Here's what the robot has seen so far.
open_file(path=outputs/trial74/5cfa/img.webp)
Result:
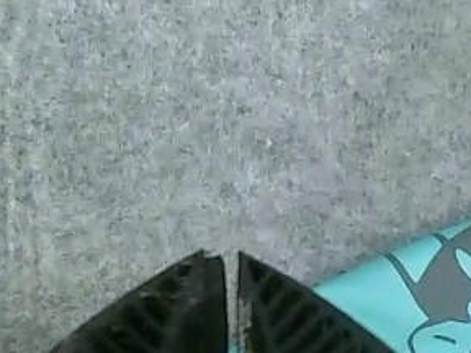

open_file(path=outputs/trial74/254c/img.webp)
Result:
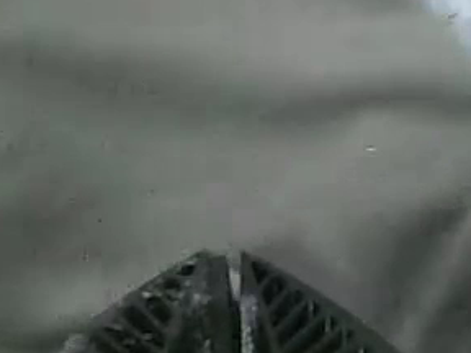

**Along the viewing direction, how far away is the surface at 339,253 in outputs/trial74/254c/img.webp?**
7.5 in

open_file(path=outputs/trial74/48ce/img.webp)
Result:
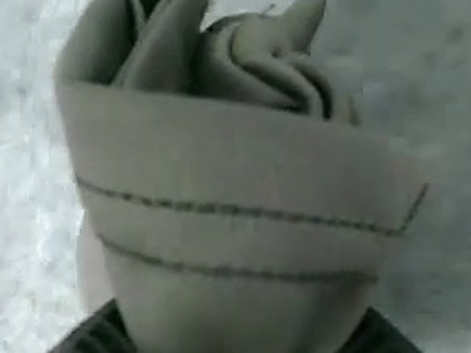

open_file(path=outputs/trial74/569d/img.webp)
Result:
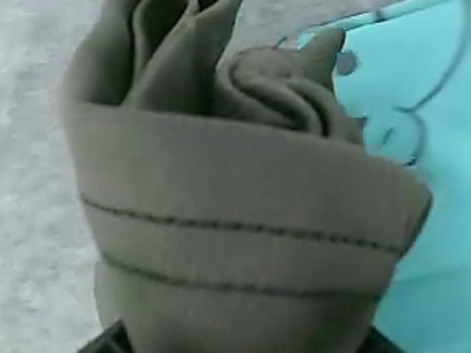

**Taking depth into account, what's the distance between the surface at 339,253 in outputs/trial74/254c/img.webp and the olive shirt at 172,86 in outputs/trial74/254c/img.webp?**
2.4 in

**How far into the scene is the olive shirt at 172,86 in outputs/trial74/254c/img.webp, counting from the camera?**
7.2 in

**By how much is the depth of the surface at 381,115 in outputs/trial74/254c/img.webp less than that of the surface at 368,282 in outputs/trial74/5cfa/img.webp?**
2.3 in

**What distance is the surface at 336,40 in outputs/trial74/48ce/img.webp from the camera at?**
8.5 in

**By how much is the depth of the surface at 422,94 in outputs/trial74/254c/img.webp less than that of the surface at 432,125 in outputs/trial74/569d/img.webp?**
2.7 in

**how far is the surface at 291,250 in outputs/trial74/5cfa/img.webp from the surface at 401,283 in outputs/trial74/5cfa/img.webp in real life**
1.6 in

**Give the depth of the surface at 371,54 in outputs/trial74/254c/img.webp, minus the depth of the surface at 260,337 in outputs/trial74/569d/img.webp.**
3.4 in

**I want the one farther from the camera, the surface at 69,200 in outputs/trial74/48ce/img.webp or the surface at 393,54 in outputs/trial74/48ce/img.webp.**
the surface at 69,200 in outputs/trial74/48ce/img.webp

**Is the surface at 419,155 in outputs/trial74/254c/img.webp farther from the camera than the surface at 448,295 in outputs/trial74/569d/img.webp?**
no

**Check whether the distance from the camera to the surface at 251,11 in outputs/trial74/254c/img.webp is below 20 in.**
yes

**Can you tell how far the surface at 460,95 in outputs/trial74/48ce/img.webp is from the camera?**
8.1 in

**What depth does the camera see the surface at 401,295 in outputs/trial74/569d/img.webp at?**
10.4 in

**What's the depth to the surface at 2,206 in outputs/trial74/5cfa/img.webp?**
9.8 in

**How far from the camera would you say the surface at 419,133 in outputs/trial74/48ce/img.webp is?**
8.4 in

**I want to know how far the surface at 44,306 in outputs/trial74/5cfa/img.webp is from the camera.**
10.0 in

